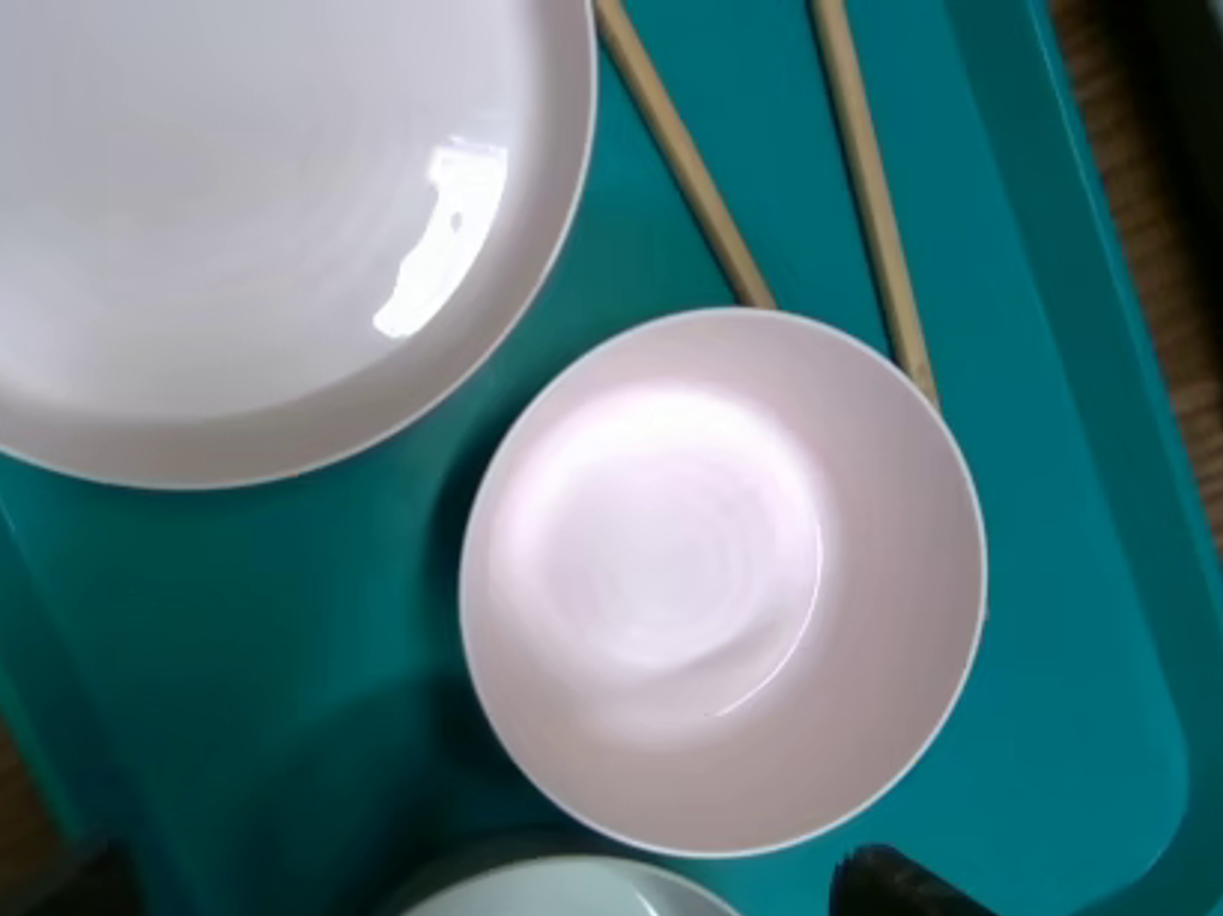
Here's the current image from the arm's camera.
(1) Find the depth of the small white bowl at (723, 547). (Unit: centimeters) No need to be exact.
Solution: About 25 cm.
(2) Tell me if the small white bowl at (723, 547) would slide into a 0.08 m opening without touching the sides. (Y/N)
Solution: N.
